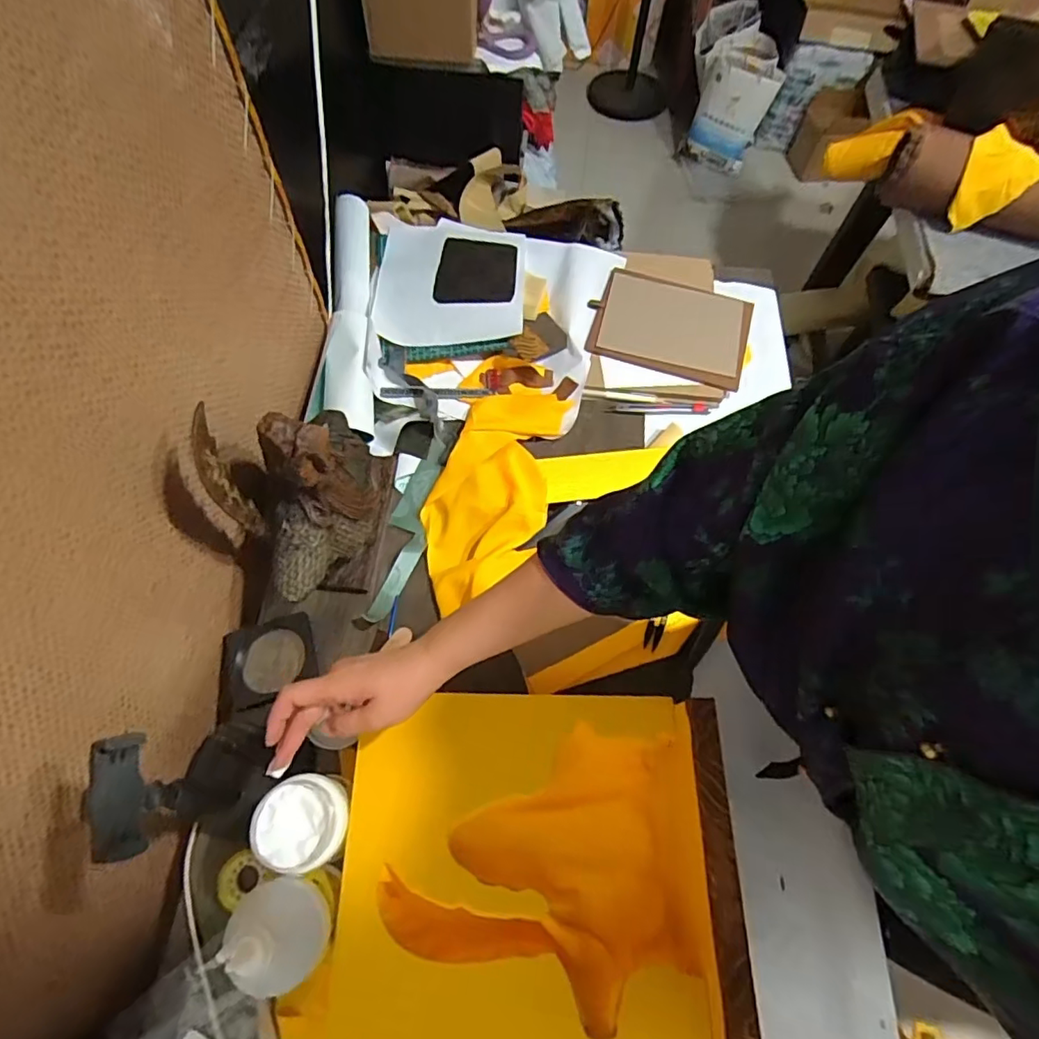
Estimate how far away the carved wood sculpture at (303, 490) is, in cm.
60.8
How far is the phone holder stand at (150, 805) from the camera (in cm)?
48.4
